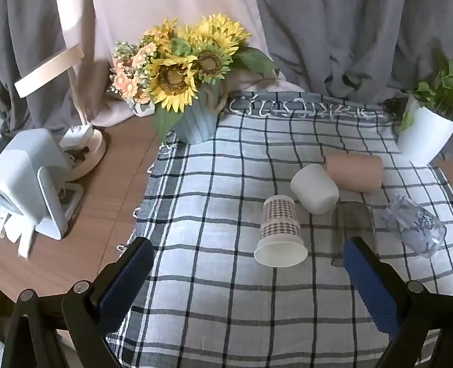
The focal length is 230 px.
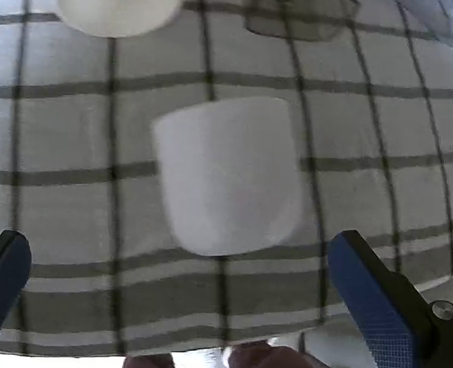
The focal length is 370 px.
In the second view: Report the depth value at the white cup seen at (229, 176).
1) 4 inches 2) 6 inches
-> 2) 6 inches
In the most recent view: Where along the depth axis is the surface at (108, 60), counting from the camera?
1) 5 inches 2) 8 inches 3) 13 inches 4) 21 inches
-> 2) 8 inches
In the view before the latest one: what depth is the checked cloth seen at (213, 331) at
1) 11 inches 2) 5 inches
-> 1) 11 inches
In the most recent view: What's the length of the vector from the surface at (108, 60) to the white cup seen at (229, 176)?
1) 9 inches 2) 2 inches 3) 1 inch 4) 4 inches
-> 4) 4 inches
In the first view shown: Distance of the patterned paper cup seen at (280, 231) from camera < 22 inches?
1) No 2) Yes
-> 2) Yes
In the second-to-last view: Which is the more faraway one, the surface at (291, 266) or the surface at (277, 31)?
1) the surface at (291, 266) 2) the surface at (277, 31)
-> 2) the surface at (277, 31)
